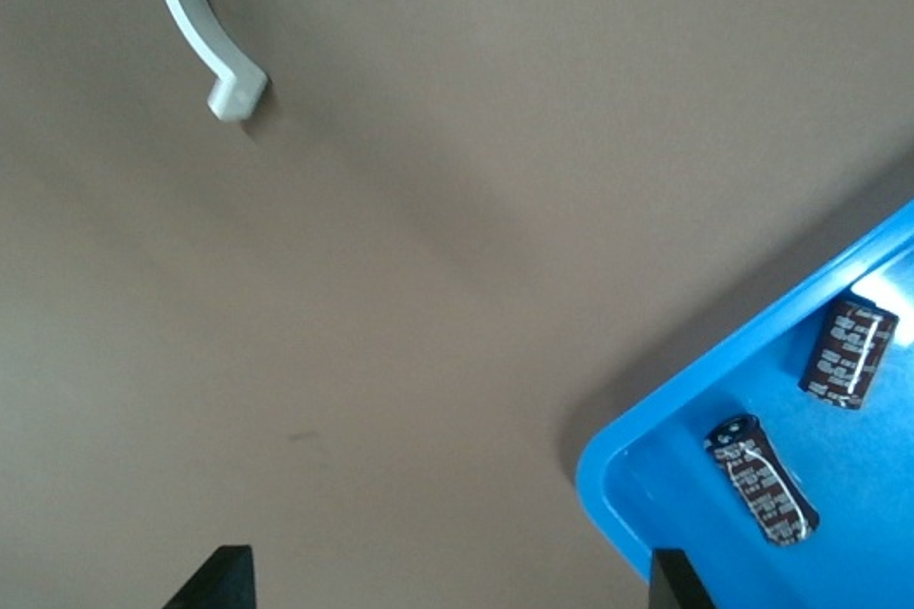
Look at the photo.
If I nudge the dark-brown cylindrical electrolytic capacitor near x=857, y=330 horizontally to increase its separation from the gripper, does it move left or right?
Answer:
right
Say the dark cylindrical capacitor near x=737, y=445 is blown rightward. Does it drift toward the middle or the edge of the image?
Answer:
the edge
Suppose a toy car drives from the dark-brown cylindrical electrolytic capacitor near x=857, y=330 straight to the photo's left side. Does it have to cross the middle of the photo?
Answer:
yes
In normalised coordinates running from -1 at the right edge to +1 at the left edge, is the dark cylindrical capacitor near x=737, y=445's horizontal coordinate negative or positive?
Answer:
negative
